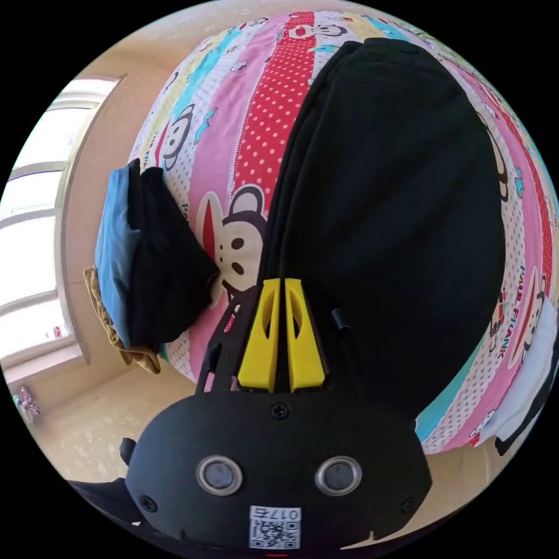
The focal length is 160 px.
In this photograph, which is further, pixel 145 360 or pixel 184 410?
pixel 145 360

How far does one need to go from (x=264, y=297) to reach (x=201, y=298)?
7.36 inches

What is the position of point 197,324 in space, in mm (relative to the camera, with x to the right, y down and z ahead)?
(-159, 74, 287)

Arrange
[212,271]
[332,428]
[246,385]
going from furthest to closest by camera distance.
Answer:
[212,271]
[246,385]
[332,428]

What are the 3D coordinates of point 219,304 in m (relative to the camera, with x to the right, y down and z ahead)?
(-0.095, 0.029, 0.246)

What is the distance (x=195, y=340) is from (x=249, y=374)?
0.30m

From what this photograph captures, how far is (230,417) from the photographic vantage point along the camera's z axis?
42mm

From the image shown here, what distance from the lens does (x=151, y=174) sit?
0.739 ft

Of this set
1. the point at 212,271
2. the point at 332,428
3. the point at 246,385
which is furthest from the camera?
the point at 212,271

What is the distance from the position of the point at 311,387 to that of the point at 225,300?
205 mm

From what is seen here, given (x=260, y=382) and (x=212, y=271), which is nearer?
(x=260, y=382)

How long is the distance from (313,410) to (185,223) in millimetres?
294

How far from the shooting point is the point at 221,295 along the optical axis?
0.24m

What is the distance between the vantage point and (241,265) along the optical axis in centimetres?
21.0

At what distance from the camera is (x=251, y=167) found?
17.3 cm

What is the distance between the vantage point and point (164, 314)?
0.23 metres

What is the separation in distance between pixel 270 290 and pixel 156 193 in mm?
307

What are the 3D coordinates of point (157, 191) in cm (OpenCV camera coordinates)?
(-23.1, -18.1, 22.6)

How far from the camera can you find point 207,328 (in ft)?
0.90

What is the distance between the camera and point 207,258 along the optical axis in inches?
9.02

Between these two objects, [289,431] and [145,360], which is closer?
[289,431]

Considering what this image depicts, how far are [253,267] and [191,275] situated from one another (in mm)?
107

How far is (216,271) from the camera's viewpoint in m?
0.23
